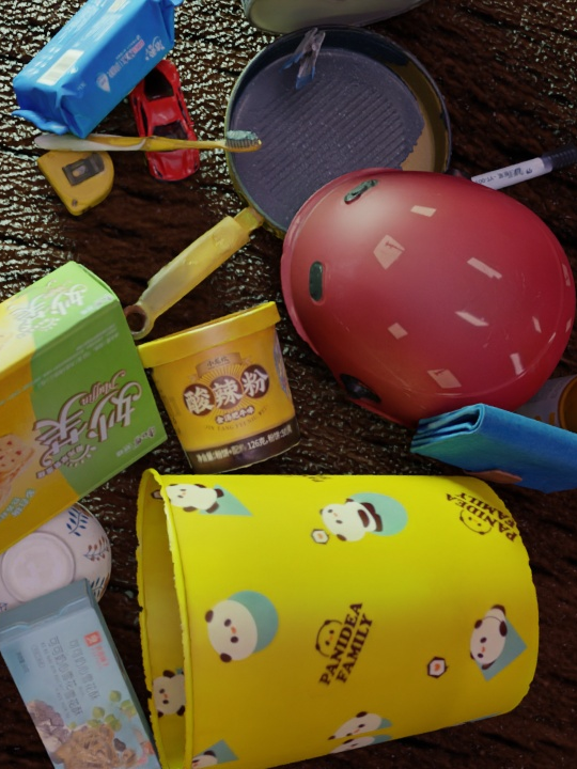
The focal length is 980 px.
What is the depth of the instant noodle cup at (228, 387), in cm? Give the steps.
Endpoints: (205, 322), (252, 465)
Actual span ≈ 12.1 cm
Span in the image = √((252 − 205)² + (465 − 322)²) = 151 px
Distance from the camera = focal length × actual span / span in the image = 980 × 12.1 / 151 = 78.5 cm
